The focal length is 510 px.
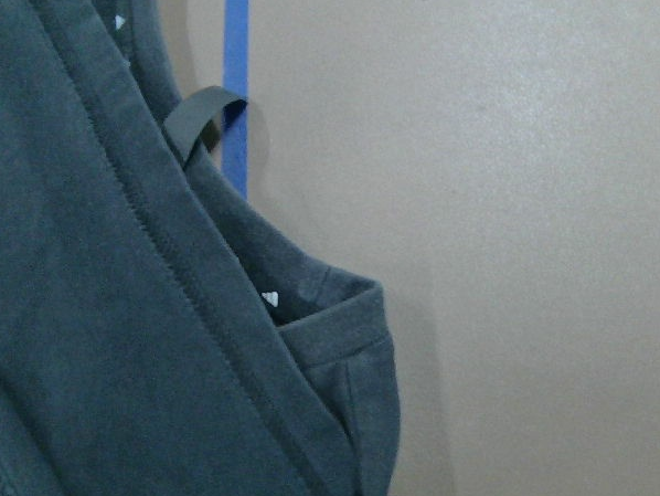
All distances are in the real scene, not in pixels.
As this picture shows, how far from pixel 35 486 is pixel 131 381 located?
0.139 ft

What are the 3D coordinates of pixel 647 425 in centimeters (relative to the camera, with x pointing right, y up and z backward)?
(9.6, -5.4, -15.4)

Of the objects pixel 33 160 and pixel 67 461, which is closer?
pixel 67 461

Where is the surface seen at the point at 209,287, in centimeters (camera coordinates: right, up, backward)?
(-3.9, -1.3, -16.5)

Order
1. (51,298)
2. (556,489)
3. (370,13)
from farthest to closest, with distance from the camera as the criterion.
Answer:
(370,13), (51,298), (556,489)

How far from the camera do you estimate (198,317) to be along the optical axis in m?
0.164

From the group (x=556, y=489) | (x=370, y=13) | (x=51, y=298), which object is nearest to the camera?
(x=556, y=489)

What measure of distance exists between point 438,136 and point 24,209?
150 mm

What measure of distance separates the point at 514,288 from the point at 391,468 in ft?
0.228

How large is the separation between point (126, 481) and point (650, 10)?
0.242m

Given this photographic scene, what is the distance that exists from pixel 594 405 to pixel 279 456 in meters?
0.098

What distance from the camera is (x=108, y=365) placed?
167 millimetres

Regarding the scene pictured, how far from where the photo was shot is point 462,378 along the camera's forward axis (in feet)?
0.536

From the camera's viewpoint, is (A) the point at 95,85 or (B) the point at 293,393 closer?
(B) the point at 293,393

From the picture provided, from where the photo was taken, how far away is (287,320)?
0.555ft

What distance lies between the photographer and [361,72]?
193 millimetres

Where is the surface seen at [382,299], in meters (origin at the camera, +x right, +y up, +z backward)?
(0.016, -0.016, -0.160)

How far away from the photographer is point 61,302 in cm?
17.3

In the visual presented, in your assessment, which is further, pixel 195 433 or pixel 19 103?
pixel 19 103

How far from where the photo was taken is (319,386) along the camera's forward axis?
6.17 inches

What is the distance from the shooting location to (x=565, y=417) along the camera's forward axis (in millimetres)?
157

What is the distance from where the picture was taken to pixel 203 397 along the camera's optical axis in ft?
0.522

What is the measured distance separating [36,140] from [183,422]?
11.5cm
